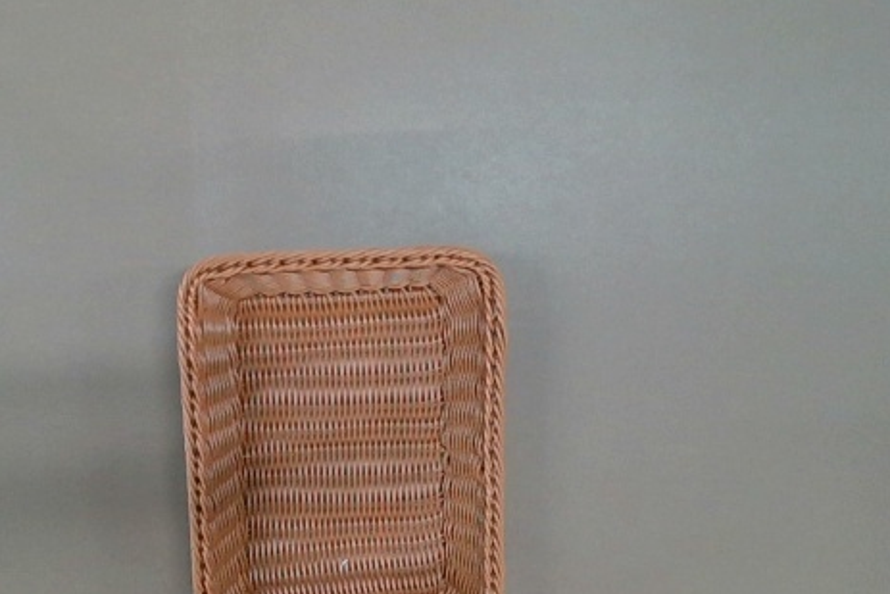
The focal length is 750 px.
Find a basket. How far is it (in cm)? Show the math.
Pixel: (343, 373)
Opposite edges: (189, 469), (501, 458)
Apparent size = sqrt((501 - 189)^2 + (469 - 458)^2) = 312 px
True size: about 24.6 cm
Depth = focal length * true size / apparent size = 750 * 24.6 / 312 = 59.1 cm
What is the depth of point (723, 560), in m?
0.648
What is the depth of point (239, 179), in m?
0.600
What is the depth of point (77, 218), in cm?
60.5
